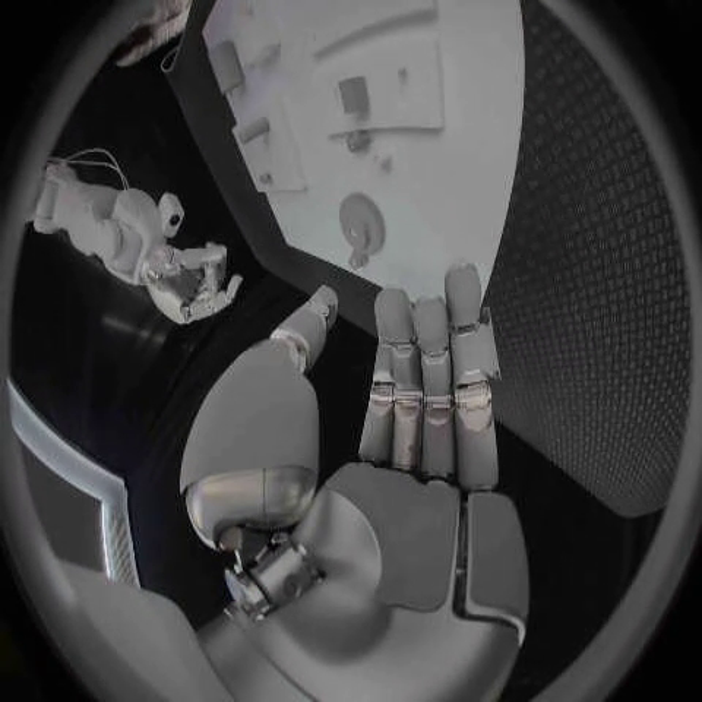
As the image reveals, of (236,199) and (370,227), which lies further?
(236,199)

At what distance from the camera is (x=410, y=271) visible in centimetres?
21.1

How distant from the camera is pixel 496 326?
178mm

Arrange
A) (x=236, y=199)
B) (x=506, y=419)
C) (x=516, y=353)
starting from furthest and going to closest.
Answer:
(x=236, y=199) > (x=506, y=419) > (x=516, y=353)

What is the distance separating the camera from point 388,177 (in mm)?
153

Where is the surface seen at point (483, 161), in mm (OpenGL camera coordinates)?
(88, 104, -95)

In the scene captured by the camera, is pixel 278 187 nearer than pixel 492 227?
No

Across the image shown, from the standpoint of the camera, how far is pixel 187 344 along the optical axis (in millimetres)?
1108

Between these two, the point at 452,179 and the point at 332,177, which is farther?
the point at 332,177

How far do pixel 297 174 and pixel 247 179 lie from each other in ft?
0.720

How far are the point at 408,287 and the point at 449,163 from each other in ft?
0.412

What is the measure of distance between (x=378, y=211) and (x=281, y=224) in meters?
0.248

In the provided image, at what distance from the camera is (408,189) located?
14.9cm

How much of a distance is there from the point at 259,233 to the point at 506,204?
54.3 cm

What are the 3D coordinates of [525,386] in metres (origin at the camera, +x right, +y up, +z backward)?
(0.207, -0.034, -0.187)

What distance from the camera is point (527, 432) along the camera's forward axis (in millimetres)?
221

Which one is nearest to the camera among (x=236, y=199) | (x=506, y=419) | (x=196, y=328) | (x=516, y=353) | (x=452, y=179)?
(x=452, y=179)

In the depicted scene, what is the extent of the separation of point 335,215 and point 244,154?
197 mm

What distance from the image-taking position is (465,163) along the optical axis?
0.104 meters

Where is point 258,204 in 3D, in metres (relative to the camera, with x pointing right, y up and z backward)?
(-0.213, 0.263, -0.370)

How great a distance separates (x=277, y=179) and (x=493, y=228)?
0.282 meters

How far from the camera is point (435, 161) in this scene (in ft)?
0.388

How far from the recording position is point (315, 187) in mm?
220
